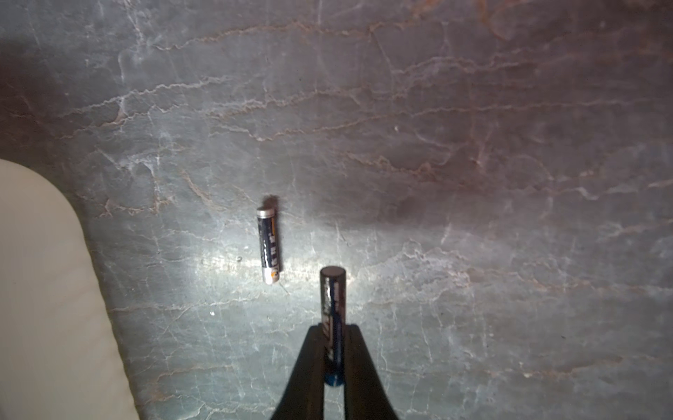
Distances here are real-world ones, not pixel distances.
The distance from the spot at (338, 162) to the spot at (342, 61) is forty-six millimetres.
Straight-line distance, the spot at (116, 48) to the spot at (405, 163): one hundred fifty-nine millimetres.
The depth of the spot at (246, 171) is one hundred thirty-three millimetres.
Relative to the camera, the spot at (405, 163) sits at a depth of one hundred twenty-eight millimetres.
The distance of the spot at (84, 158) from the spot at (246, 171) is about ninety-five millimetres.
